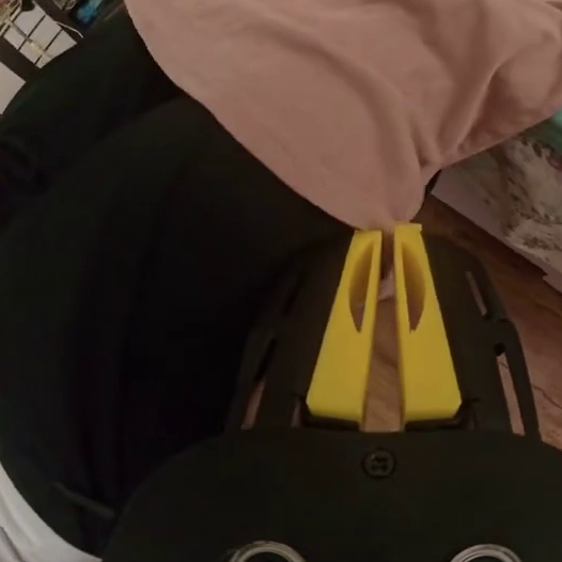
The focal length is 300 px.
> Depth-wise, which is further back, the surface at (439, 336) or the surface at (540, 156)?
the surface at (540, 156)
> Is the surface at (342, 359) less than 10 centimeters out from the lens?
yep
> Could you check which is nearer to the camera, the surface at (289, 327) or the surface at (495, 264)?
the surface at (289, 327)
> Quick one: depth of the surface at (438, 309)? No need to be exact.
approx. 7 centimeters
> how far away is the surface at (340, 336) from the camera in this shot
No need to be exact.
approx. 8 centimeters
